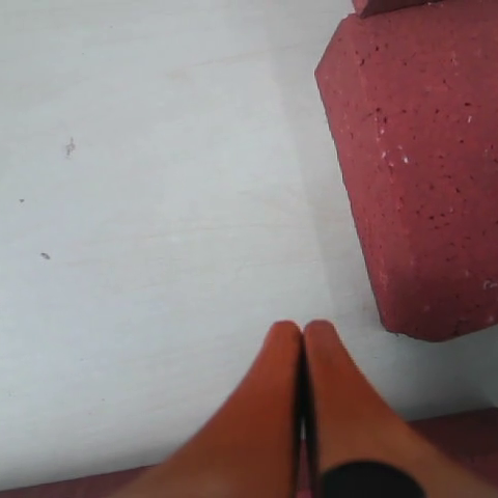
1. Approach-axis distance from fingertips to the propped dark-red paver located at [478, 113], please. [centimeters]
8.3 centimeters
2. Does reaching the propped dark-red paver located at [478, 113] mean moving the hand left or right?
Right
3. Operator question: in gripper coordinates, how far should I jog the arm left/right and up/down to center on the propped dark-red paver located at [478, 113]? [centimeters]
6.3 centimeters right, 4.5 centimeters up
